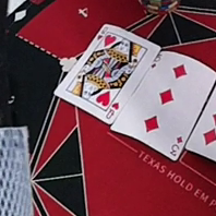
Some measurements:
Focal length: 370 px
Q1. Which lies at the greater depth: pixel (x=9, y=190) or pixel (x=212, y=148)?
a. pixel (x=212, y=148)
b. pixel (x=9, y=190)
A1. a. pixel (x=212, y=148)

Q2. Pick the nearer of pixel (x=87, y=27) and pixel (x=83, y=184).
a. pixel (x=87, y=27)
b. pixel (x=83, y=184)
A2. b. pixel (x=83, y=184)

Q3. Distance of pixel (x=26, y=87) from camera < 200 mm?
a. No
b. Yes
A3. a. No

